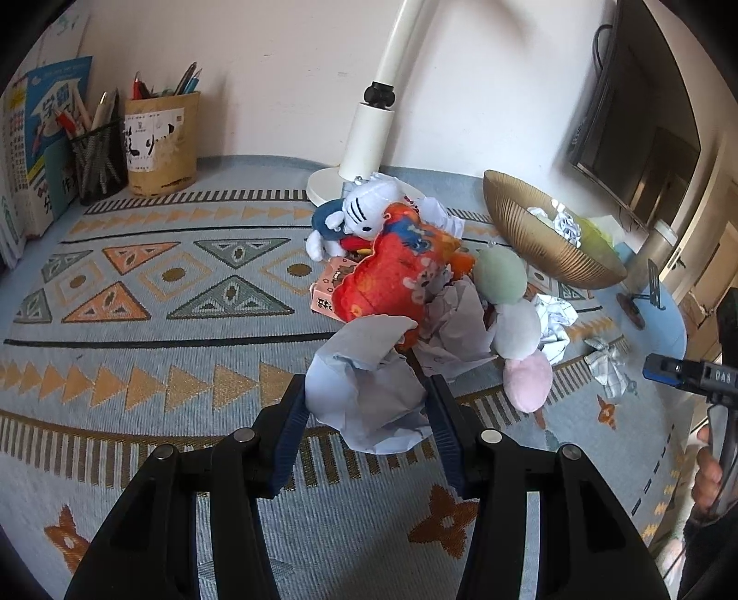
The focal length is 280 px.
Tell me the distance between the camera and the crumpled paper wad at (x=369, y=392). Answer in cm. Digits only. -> 9.9
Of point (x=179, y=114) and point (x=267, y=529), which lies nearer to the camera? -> point (x=267, y=529)
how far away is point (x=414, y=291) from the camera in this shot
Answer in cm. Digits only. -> 15.7
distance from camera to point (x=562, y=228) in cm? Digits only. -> 38.2
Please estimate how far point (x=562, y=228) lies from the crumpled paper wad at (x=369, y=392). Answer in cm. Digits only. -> 46.5
